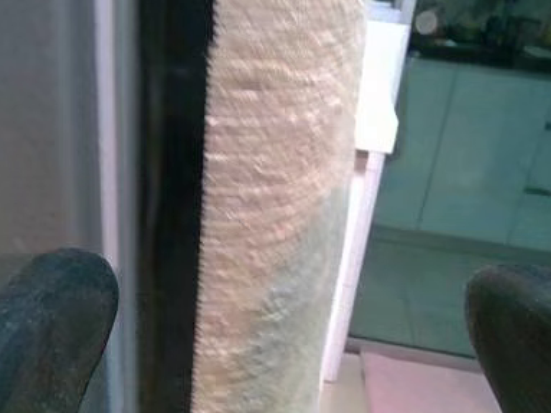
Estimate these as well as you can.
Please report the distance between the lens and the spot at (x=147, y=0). The z-distance from the camera to the spot at (x=147, y=0) is 9.2 cm.
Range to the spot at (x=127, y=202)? Looking through the camera, the spot at (x=127, y=202) is about 10.5 cm away.
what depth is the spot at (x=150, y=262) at In this image, the depth of the spot at (x=150, y=262) is roughly 11.0 cm.
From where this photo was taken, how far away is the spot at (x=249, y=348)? The estimated depth of the spot at (x=249, y=348) from the camera is 12.4 cm.
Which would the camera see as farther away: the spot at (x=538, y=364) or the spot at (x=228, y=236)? Between the spot at (x=538, y=364) and the spot at (x=228, y=236), the more distant from the lens is the spot at (x=228, y=236).
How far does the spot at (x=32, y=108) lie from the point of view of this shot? Seen from the camera, the spot at (x=32, y=108) lies at a depth of 10.0 cm.
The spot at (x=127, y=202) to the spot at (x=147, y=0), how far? The distance from the spot at (x=127, y=202) to the spot at (x=147, y=0) is 3.5 cm.
